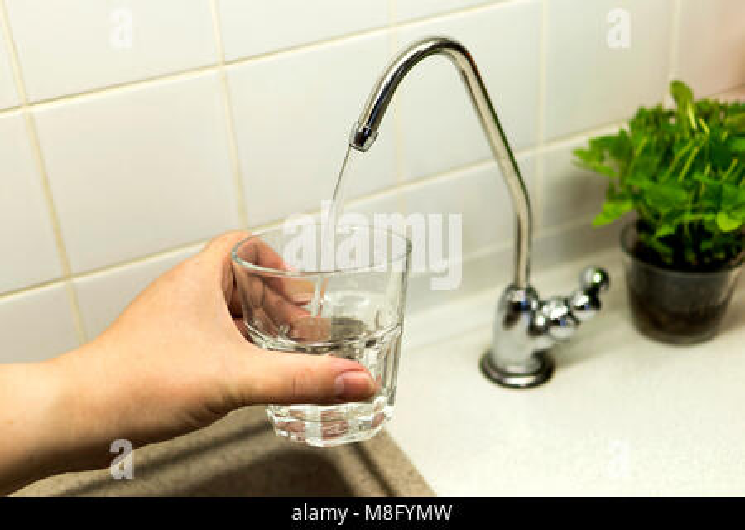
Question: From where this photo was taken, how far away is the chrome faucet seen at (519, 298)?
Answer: Maybe 77.4 centimeters.

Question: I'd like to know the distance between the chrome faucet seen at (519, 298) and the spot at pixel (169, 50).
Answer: About 26.5 centimeters, straight-line.

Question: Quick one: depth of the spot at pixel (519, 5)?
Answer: Somewhere near 77.7 centimeters.

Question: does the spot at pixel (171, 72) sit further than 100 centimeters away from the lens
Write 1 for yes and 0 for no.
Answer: 0

